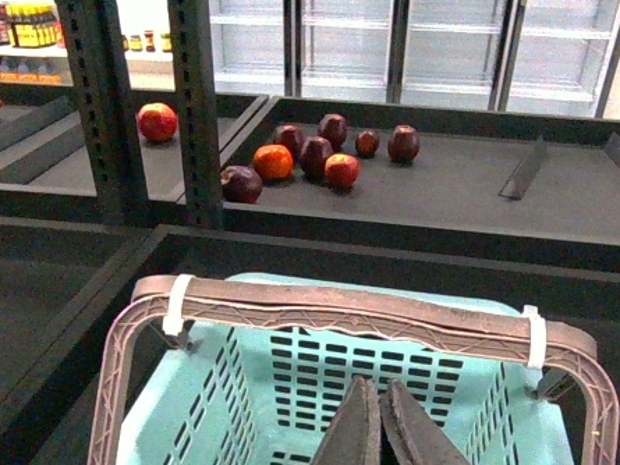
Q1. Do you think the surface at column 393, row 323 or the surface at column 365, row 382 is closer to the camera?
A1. The surface at column 365, row 382

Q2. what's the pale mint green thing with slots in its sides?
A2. it's a plastic shopping basket.

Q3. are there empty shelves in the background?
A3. yes, the shelves at the back look empty.

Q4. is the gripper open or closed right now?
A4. it looks closed

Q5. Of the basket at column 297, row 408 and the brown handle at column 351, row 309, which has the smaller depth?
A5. The brown handle

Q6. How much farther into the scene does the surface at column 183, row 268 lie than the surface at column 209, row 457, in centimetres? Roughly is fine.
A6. 44 centimetres

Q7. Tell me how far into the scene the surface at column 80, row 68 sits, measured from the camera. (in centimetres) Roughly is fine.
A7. 82 centimetres

